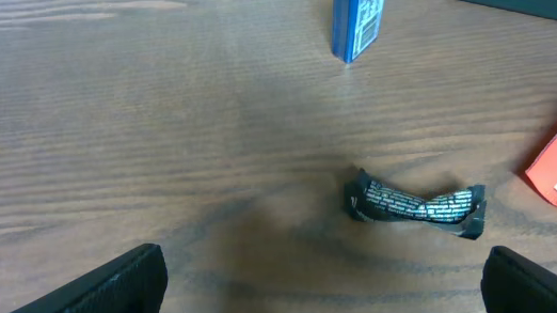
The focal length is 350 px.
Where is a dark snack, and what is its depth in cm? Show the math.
Pixel: (452, 212)
Edge pixels: (345, 195), (483, 212)
Span in pixels = sqrt((483 - 345)^2 + (212 - 195)^2) = 139 px
Actual span ≈ 7.9 cm
Distance = focal length * actual span / span in pixels = 350 * 7.9 / 139 = 19.9 cm
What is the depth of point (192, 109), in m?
0.254
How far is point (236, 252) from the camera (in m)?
0.208
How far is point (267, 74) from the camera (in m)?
0.268
